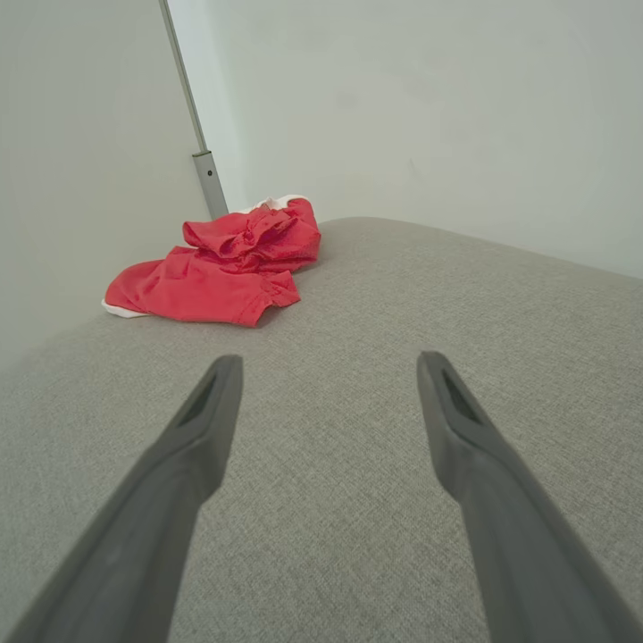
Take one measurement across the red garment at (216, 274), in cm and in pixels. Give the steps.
True size ≈ 22.2 cm
Edge pixels: (103, 306), (318, 247)
Size in the image = √((318 - 103)² + (306 - 247)²) = 223 px
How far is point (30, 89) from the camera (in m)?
0.776
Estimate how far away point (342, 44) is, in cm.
66.3
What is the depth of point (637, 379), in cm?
22.4
